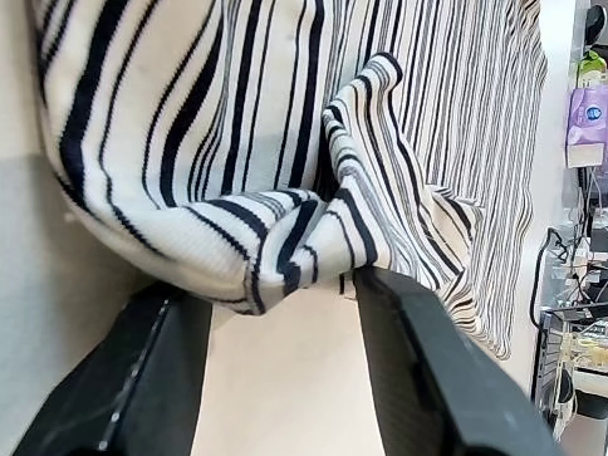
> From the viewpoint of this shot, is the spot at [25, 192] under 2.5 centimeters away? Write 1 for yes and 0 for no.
0
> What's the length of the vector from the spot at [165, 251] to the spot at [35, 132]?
2.8 centimeters.
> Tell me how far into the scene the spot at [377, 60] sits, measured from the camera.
13.7 centimeters.
